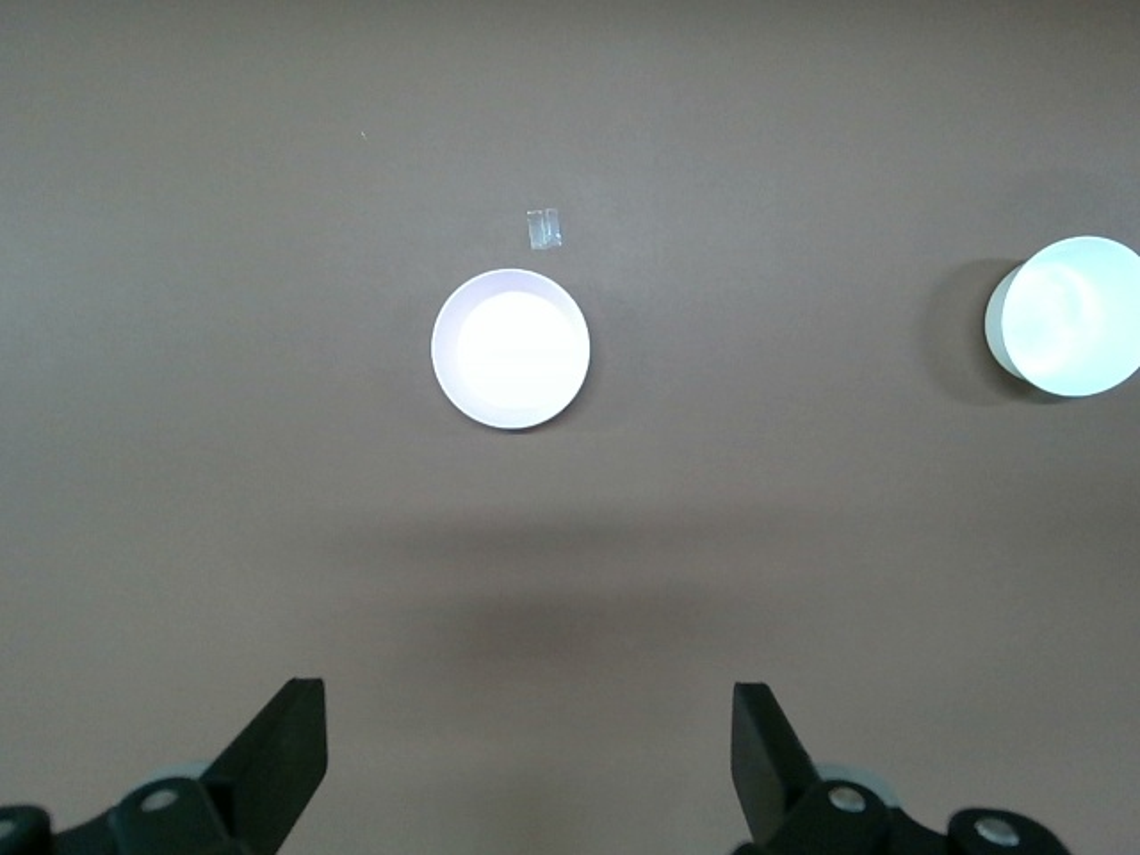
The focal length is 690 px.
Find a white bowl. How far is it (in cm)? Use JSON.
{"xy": [1062, 316], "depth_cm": 53.3}
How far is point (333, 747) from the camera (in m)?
0.604
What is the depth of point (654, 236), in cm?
55.0
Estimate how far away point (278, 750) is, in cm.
12.6
